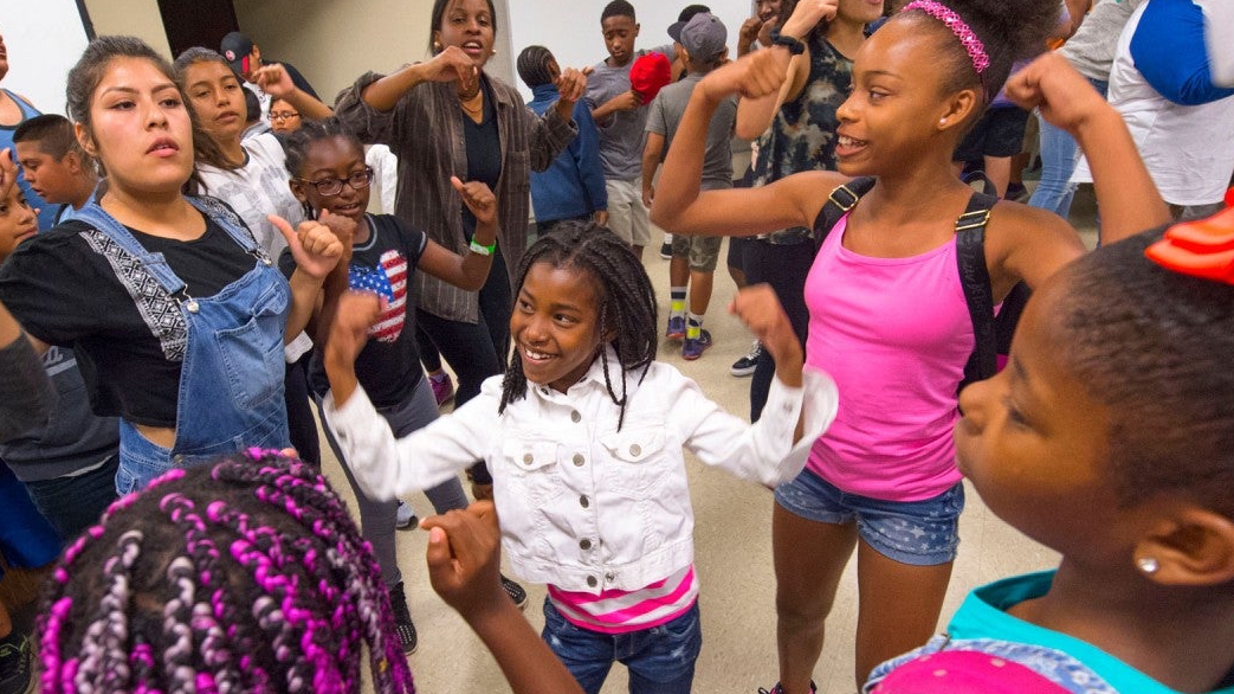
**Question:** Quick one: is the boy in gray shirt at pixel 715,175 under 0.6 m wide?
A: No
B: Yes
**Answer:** B

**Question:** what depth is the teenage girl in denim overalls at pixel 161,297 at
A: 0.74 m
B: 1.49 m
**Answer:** B

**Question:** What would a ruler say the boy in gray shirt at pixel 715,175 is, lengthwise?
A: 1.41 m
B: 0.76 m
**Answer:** A

